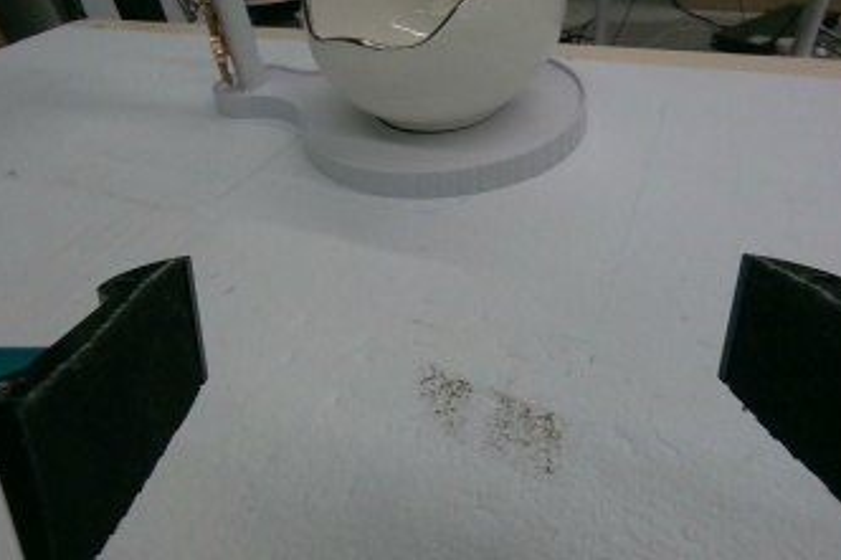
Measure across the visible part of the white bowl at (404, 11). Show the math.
Actual span ≈ 12.0 cm
Edges: (310, 41), (556, 41)
Span in the image = 556 - 310 = 246 px
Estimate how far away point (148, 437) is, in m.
0.076
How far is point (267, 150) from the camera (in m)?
0.333
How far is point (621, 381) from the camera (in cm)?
18.1
